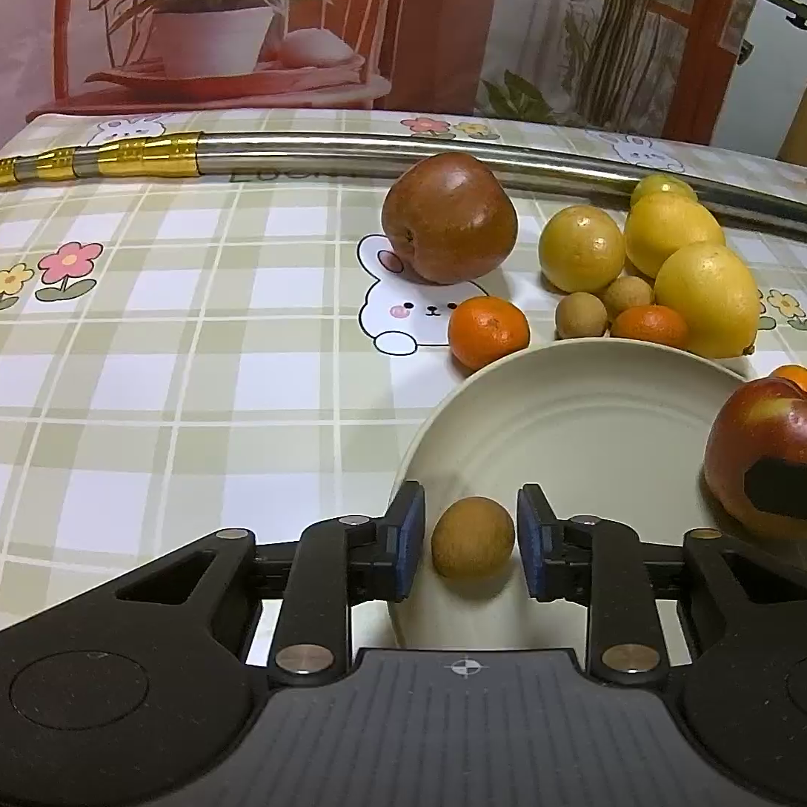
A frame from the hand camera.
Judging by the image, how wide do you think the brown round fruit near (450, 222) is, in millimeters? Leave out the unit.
61
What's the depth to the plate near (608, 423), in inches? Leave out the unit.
8.9
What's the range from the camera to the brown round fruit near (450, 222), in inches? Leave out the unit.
9.9
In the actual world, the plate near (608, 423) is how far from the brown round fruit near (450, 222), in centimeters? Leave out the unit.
11.4
